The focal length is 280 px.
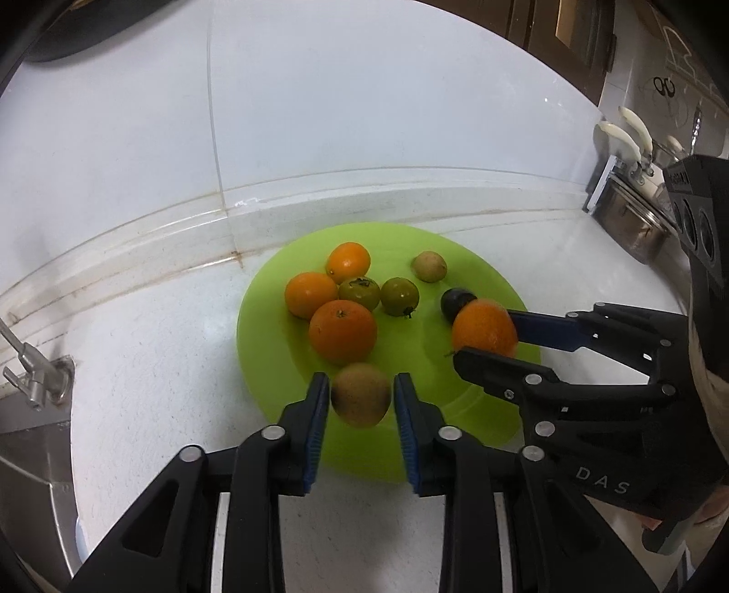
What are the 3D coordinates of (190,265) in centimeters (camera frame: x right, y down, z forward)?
(-15.8, -4.1, 22.2)

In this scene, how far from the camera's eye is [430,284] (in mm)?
229

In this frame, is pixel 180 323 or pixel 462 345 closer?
pixel 462 345

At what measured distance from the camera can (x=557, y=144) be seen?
12.38 inches

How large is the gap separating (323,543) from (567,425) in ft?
0.415

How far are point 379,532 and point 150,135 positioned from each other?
300 mm

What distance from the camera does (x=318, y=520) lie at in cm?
11.5

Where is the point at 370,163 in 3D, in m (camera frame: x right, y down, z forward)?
(0.009, -0.141, 0.246)

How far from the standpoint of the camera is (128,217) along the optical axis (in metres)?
0.170

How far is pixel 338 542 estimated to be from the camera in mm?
108

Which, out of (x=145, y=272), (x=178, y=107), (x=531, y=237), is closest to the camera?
(x=178, y=107)

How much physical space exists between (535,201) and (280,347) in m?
0.448

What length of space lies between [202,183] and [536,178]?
1.519 feet

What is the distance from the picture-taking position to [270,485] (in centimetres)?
5.8

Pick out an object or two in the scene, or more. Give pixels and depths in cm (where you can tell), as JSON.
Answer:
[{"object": "small brown fruit", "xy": [429, 266], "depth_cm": 21.7}, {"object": "steel pot", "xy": [633, 227]}, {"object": "green plate", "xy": [273, 346], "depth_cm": 16.6}]

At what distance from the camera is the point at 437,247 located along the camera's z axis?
248 millimetres

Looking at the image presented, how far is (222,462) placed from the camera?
6.6 cm

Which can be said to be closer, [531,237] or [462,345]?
[462,345]
